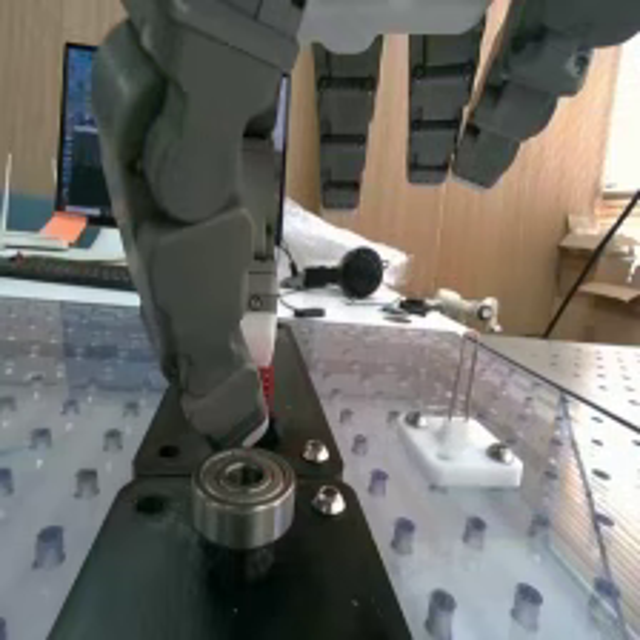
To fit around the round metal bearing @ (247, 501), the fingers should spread 0.9 in.
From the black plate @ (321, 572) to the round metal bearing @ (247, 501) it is 0.9 in.
